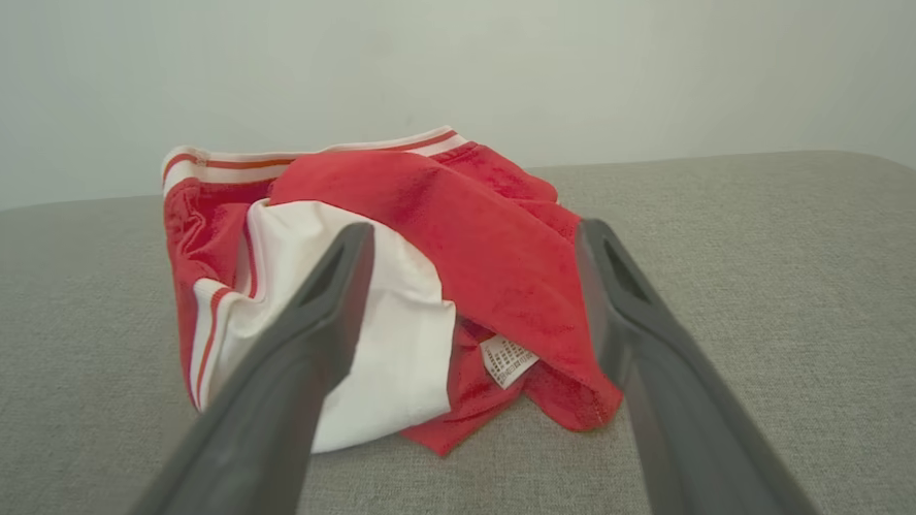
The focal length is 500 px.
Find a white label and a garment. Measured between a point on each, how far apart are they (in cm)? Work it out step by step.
White label: at (508, 360), depth ≈ 22.2 cm
Garment: at (471, 221), depth ≈ 22.4 cm
Offset in the image plane ≈ 6.3 cm
Depth offset = 22.4 - 22.2 = 0.2 cm
Total distance = √(offset in the image plane² + depth offset²) = √(6.3² + 0.2²) = 6.3 cm
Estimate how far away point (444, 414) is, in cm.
21.5
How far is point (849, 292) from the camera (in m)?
0.276
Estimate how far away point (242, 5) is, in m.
0.638
